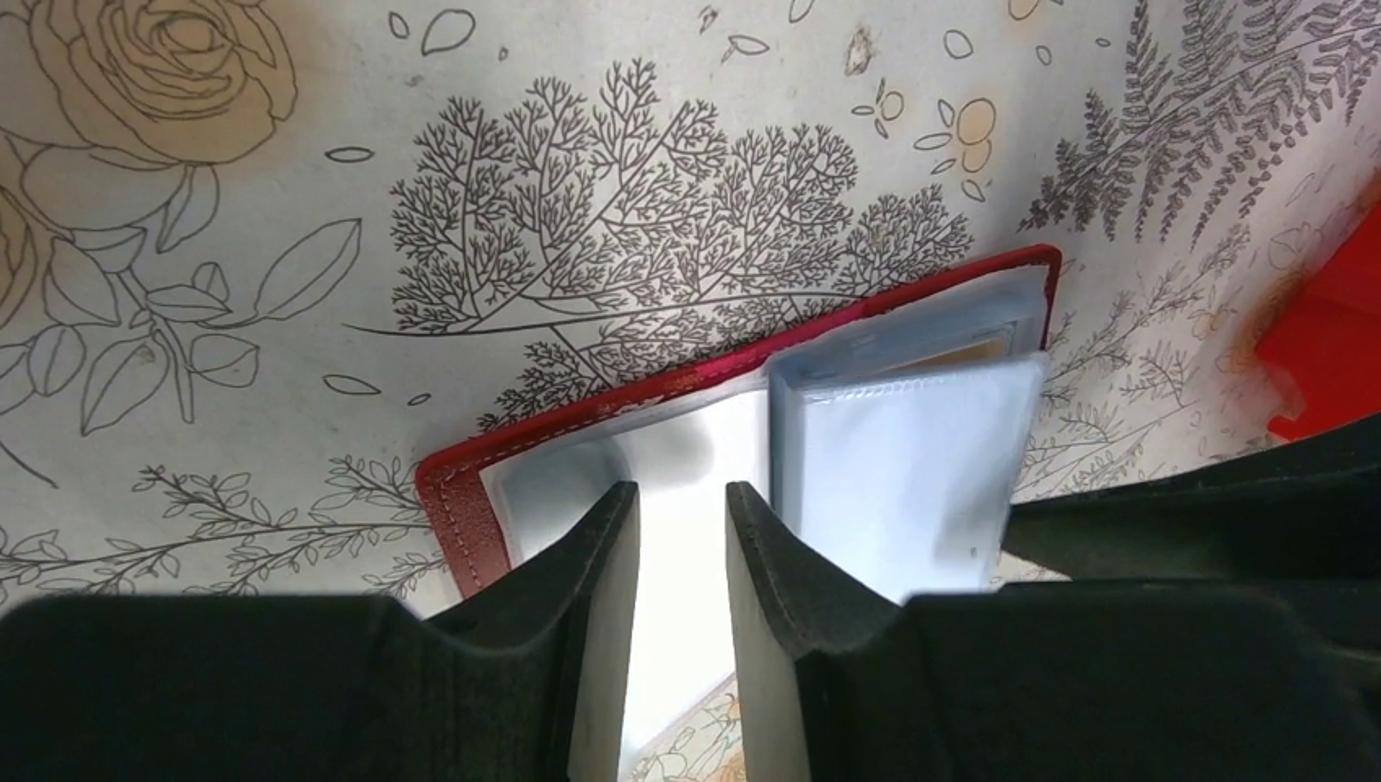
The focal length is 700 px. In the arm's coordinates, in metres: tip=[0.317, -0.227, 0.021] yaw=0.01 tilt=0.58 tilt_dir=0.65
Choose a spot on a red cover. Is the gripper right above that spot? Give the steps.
Red cover: at (453, 496)
Spot straight below the gripper: (666, 465)
Offset right in the picture ≈ -0.045 m
Offset up in the picture ≈ 0.008 m, after correcting for the viewing angle (in raw pixels, the point is below the landing spot)
Picture right, in the arm's axes = (cos(yaw), sin(yaw)) = (cos(0.01), sin(0.01)) = (1.000, 0.010)
Picture up, in the arm's axes = (-sin(yaw), cos(yaw)) = (-0.010, 1.000)
Move = offset right × picture right + offset up × picture up = -0.045 × (1.000, 0.010) + 0.008 × (-0.010, 1.000) = (-0.045, 0.008) m
Goal = tip + move = (0.317, -0.227) + (-0.045, 0.008) = (0.272, -0.219) m
Length of the move = √((-0.045)² + 0.008²) = 0.046 m
Lined up (within 0.02 m)? 0.046 ≥ 0.02, so no
